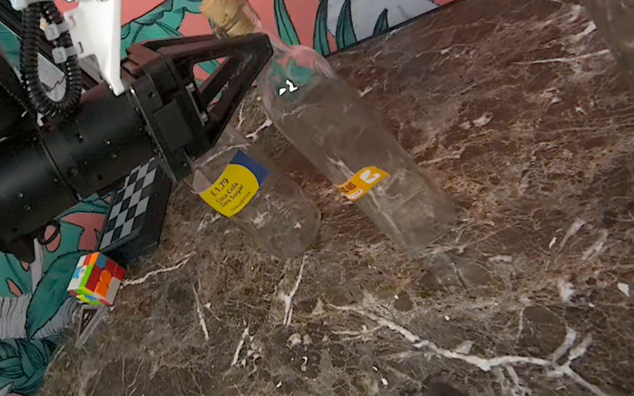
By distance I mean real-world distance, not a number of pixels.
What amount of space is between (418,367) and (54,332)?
26.23 inches

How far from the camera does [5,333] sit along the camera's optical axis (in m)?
0.758

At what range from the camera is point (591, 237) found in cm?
40.8

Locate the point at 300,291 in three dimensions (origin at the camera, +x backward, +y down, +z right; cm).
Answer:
(-53.3, 8.4, -2.2)

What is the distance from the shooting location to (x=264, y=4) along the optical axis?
70.5 cm

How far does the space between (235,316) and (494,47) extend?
368mm

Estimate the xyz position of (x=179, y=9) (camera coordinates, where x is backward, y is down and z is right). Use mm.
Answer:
(-739, -276, -215)

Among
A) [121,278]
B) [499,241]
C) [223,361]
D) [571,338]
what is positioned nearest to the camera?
[571,338]

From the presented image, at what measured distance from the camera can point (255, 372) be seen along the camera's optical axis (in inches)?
20.31

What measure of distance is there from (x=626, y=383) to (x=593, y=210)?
0.354 feet

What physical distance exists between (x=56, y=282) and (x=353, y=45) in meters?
0.624

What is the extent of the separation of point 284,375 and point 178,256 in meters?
0.263

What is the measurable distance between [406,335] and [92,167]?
0.927ft

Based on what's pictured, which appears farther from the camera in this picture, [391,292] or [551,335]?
[391,292]

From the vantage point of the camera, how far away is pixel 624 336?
1.214 ft

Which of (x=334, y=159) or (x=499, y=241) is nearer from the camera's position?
(x=334, y=159)

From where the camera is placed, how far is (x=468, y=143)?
50.4cm

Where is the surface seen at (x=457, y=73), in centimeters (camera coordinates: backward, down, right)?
(-55.5, -12.1, 13.5)

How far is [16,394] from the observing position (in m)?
0.767

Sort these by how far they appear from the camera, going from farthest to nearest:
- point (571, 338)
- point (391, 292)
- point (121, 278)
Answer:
1. point (121, 278)
2. point (391, 292)
3. point (571, 338)

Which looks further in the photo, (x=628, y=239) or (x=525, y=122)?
(x=525, y=122)

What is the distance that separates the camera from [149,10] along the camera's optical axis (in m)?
0.754

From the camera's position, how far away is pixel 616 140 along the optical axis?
43.1 centimetres
